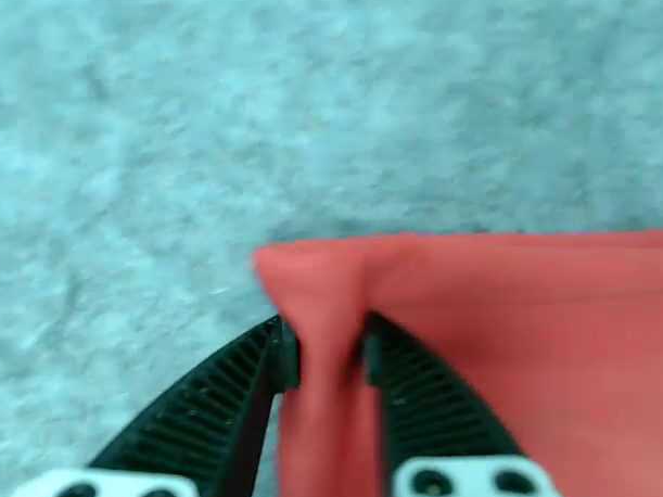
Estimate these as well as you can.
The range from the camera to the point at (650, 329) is 130 millimetres.
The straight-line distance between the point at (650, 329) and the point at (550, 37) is 78 millimetres.
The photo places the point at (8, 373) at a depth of 117 millimetres.
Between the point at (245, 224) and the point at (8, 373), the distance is 68 millimetres.
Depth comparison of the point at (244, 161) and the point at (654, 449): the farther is the point at (654, 449).
